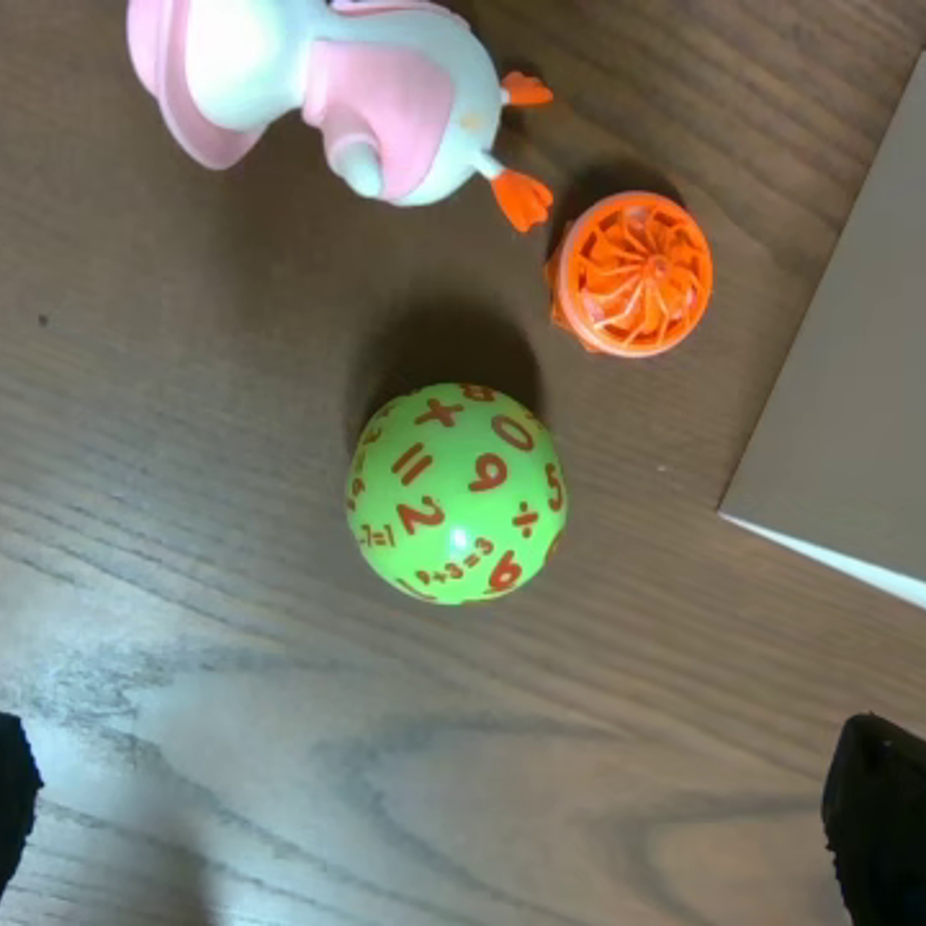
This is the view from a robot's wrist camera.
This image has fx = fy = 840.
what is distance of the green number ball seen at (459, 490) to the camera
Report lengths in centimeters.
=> 22 cm
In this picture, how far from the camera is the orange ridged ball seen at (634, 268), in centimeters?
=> 26 cm
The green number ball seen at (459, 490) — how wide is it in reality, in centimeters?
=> 6 cm
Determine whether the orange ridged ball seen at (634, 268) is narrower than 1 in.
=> No
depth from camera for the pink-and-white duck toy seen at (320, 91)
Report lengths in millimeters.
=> 223 mm
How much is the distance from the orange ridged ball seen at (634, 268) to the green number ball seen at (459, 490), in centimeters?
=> 10 cm
